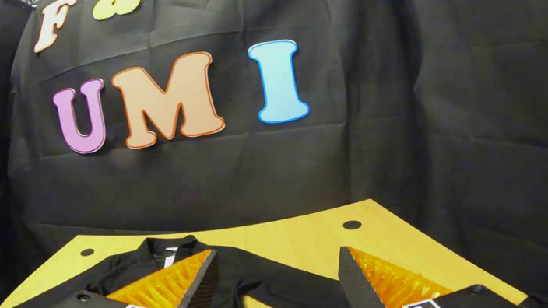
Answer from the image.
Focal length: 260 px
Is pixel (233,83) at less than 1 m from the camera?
Yes.
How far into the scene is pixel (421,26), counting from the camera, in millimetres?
Depth: 766 mm.
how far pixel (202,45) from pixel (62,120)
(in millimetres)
Somewhere around 627 mm.
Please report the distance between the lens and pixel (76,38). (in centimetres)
Roughly 68.8 cm from the viewpoint.
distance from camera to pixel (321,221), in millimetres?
742 mm from the camera.
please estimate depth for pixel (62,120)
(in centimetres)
About 72.3 cm.
